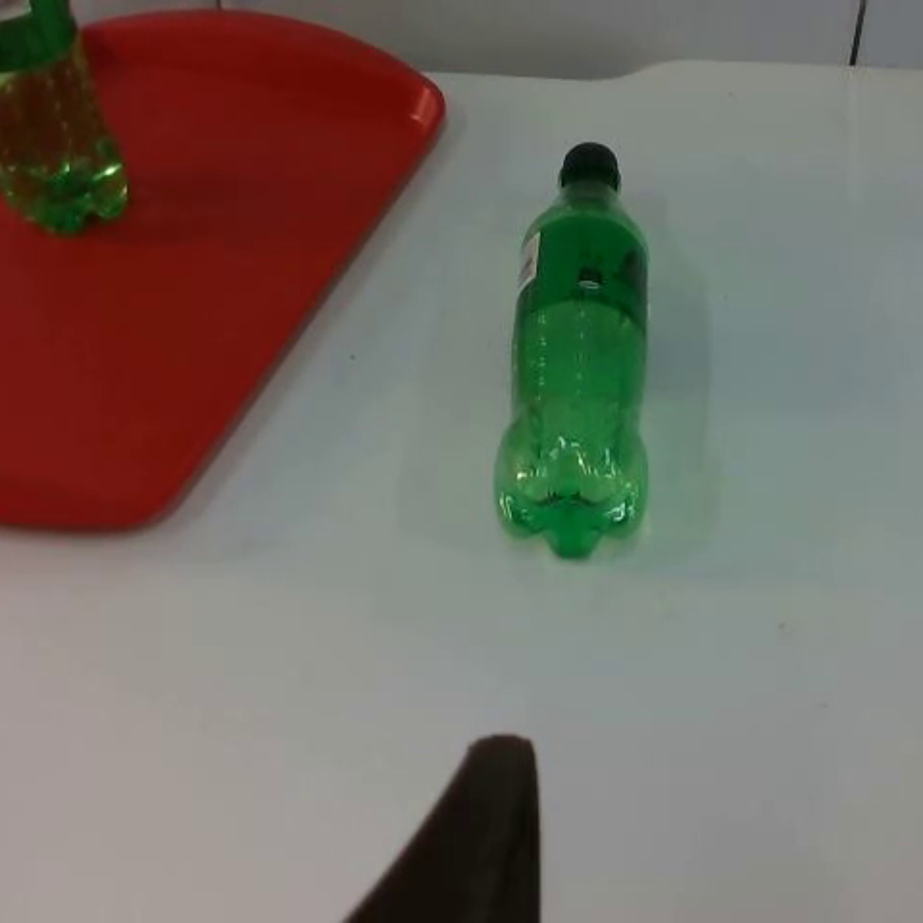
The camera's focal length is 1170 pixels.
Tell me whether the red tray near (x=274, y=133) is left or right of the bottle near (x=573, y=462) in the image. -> Left.
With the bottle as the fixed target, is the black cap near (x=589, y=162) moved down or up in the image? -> Down.
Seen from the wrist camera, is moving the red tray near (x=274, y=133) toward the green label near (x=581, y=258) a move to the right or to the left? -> Right.
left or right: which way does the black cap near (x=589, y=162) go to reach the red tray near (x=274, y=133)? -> Left.
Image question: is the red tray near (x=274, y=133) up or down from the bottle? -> Up.
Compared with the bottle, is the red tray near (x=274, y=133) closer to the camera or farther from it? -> Farther.
